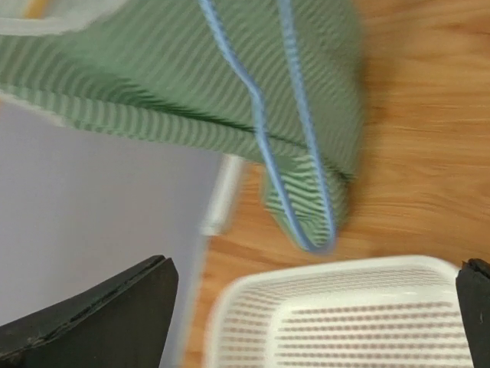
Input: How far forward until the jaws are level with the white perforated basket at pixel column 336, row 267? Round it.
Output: About 0.20 meters.
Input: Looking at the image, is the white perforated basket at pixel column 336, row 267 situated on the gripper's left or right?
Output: I'm going with right.
